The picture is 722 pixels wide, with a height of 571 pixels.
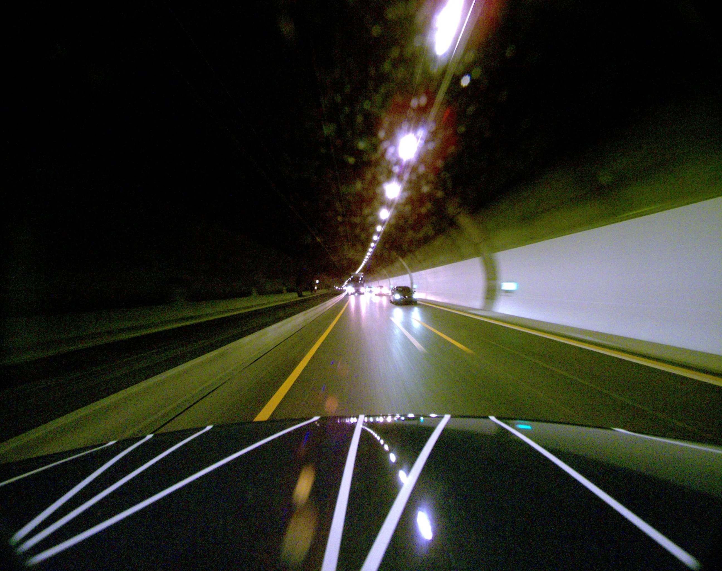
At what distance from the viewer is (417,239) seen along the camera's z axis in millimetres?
22112

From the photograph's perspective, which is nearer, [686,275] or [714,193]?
[714,193]

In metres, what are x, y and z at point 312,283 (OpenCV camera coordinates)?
(-10.77, -1.11, 54.27)

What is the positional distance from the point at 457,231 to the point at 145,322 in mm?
16346

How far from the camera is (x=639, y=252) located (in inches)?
248

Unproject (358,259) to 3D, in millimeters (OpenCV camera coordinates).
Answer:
(-1067, -7024, 61428)

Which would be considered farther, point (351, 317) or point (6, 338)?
point (351, 317)

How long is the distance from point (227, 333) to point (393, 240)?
2119 centimetres

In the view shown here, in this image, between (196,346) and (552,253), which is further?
(552,253)

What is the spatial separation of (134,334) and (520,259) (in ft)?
51.6

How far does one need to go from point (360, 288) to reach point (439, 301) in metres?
25.8

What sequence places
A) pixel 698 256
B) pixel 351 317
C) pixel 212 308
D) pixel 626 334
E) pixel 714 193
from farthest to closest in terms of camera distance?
pixel 212 308
pixel 351 317
pixel 626 334
pixel 698 256
pixel 714 193

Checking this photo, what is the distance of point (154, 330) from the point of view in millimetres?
10456

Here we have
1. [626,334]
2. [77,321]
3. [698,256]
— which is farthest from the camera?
[77,321]

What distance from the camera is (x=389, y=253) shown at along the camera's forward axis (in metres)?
35.5

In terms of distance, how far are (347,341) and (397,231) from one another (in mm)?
18090

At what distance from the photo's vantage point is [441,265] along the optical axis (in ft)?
69.3

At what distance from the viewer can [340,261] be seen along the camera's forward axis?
200 feet

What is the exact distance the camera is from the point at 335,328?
33.6 feet

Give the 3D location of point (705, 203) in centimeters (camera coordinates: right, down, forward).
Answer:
(663, -163, 489)

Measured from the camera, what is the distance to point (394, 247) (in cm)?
3081

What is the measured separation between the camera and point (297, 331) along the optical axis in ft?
28.7

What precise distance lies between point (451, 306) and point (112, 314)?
58.1 ft
